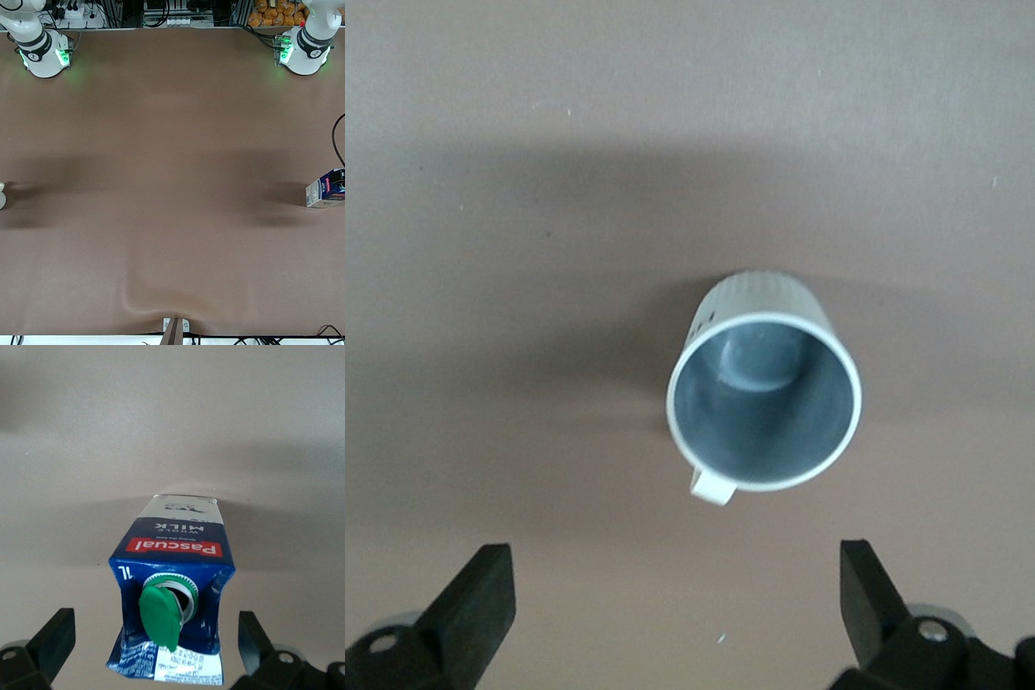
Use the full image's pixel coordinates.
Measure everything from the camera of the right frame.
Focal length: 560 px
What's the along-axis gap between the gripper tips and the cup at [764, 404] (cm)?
approximately 16.5 centimeters
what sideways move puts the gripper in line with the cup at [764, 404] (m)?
0.041 meters right
